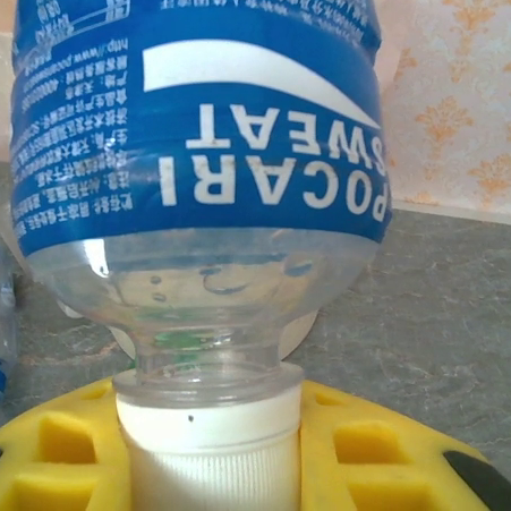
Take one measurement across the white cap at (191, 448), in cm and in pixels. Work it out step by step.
Real span ≈ 2.5 cm
Edge pixels: (129, 448), (298, 448)
Span in pixels = 298 - 129 = 169 px
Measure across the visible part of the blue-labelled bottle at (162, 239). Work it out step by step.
Real span ≈ 6.1 cm
Edge pixels: (18, 239), (382, 239)
Span in pixels = 382 - 18 = 364 px
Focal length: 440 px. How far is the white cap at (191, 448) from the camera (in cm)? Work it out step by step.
Distance from the camera = focal length * real span / span in pixels = 440 * 2.5 / 169 = 6.5 cm
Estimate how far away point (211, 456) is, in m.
0.061
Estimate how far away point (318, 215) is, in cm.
6.4
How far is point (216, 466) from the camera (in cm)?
6.1
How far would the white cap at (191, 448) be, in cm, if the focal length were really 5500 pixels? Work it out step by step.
Distance from the camera = focal length * real span / span in pixels = 5500 * 2.5 / 169 = 81.4 cm
